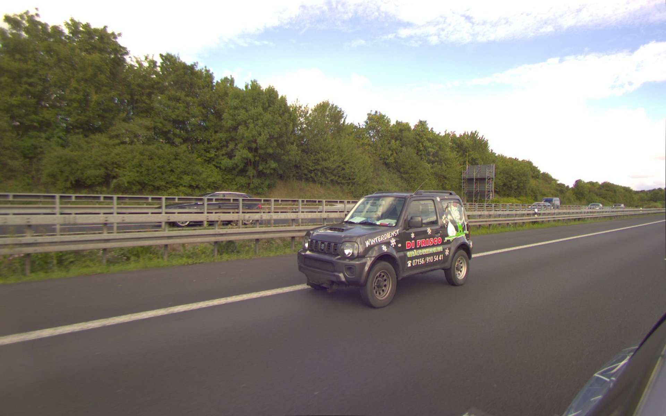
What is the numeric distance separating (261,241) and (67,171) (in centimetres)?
1881

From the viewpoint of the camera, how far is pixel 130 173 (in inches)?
1014

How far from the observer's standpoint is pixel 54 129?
25.5 metres

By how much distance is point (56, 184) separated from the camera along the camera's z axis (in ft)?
79.0

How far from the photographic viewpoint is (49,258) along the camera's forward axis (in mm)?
8306

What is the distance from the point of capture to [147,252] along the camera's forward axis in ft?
31.1

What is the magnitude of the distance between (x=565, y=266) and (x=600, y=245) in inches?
267

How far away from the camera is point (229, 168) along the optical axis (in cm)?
3243

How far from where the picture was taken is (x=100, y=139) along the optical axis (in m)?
26.0

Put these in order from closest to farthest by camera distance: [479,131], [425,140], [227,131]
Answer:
[227,131] < [425,140] < [479,131]

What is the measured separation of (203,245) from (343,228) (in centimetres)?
677

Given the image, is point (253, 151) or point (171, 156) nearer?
point (171, 156)

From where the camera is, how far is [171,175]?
28101mm

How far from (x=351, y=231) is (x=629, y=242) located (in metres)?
15.0

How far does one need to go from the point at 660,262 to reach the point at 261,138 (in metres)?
26.4

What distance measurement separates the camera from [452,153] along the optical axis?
5766cm

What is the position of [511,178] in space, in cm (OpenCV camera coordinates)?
(3889, -529, 7332)

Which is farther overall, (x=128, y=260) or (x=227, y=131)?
(x=227, y=131)

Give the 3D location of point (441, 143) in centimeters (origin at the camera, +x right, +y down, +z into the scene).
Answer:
(1908, -981, 5824)

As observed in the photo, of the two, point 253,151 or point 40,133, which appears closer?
point 40,133

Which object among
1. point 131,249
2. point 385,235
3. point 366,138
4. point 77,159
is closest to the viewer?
point 385,235

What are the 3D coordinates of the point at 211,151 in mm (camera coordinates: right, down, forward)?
(-10783, -4664, 31609)

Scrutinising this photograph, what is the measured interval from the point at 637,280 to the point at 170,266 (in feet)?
32.6
